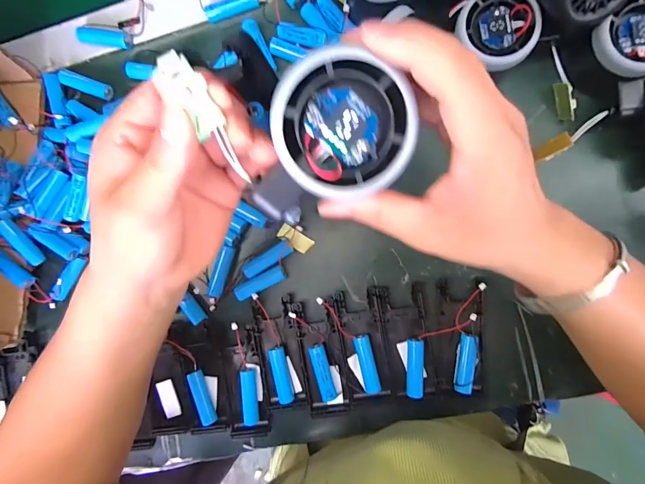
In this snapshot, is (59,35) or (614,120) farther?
(59,35)

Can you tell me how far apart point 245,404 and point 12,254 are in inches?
10.37

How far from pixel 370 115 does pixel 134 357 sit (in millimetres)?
193

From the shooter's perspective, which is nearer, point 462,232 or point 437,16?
point 462,232

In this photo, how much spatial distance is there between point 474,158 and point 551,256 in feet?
0.269

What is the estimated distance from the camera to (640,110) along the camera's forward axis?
0.906 ft

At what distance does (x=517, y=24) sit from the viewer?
0.271 metres

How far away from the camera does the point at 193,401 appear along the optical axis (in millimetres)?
341

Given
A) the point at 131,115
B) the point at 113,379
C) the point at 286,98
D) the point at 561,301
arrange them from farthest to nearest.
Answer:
the point at 113,379 → the point at 561,301 → the point at 131,115 → the point at 286,98

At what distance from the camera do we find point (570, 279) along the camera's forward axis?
18.2cm

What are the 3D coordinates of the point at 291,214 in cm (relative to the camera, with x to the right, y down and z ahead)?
(-1.5, -1.4, 18.0)

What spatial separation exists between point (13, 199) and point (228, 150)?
32.0cm

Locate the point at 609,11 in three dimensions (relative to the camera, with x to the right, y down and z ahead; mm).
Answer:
(194, -155, 246)

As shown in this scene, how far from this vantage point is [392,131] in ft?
0.484

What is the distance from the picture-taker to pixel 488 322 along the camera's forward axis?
1.038ft

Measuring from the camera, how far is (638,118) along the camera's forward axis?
28.1cm

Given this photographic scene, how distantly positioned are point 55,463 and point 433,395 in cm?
28.1

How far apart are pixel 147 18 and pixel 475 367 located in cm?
44.2

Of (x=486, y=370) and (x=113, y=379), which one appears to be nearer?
(x=113, y=379)

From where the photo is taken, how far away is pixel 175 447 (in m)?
0.363

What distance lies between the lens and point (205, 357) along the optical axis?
1.155ft

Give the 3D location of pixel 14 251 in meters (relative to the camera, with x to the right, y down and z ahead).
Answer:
(-0.294, 0.009, 0.355)

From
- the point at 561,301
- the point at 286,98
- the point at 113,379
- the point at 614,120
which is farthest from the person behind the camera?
the point at 614,120
